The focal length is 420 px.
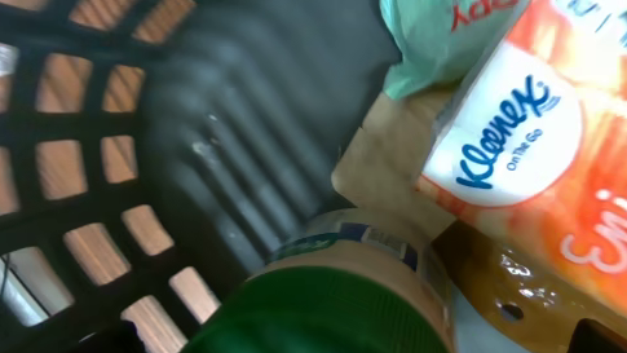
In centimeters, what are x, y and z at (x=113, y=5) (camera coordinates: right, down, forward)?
(-5.6, -4.7, 12.1)

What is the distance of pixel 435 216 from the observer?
0.14 meters

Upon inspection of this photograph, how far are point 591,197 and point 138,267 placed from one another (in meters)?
0.13

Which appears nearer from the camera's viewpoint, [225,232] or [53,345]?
[53,345]

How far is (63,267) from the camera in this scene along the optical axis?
0.12 meters

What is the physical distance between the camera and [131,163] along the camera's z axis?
157 mm

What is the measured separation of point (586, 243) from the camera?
0.289 feet

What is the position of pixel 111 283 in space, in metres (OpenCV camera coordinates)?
(-0.063, 0.034, 0.132)

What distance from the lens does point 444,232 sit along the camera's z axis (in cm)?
14.2

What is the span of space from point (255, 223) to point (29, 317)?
81mm

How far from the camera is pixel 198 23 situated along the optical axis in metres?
0.15

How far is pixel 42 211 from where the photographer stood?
0.408 ft

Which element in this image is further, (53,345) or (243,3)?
(243,3)

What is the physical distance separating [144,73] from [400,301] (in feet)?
0.38

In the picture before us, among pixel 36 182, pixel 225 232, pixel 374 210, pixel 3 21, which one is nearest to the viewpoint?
pixel 3 21

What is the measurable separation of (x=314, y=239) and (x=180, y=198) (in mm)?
76

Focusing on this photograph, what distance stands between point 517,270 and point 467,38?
73mm

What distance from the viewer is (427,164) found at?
0.10 metres

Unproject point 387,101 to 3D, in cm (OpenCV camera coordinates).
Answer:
(2.4, -2.4, 13.8)

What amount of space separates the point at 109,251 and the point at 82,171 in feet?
0.09

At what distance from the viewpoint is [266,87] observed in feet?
0.53

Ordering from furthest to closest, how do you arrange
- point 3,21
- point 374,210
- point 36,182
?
point 374,210
point 36,182
point 3,21

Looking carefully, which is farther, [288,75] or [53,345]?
[288,75]
